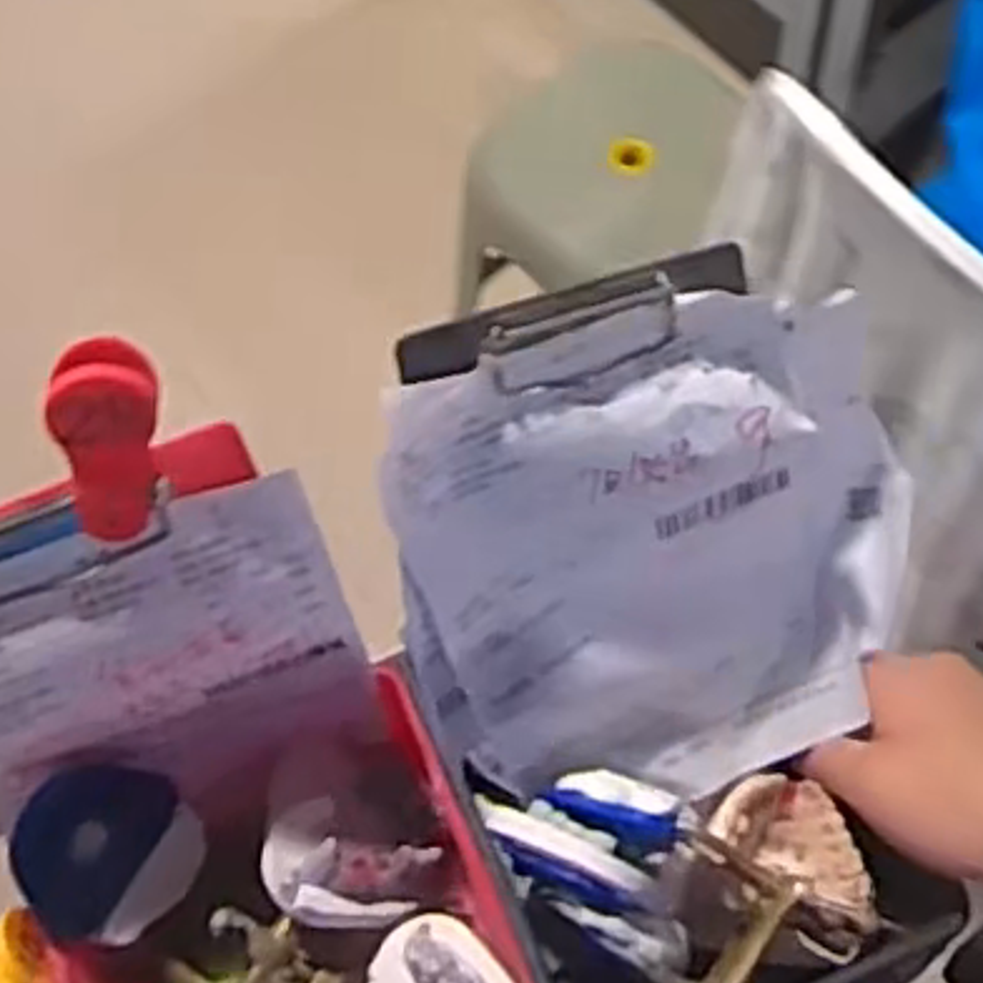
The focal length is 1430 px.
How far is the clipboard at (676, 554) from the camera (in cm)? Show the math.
Edge pixels: (693, 252), (693, 797)
Real span ~ 19.2 cm
Span in pixels = 797 - 252 = 545 px
Distance from the camera = focal length * real span / span in pixels = 1430 * 19.2 / 545 = 50.4 cm
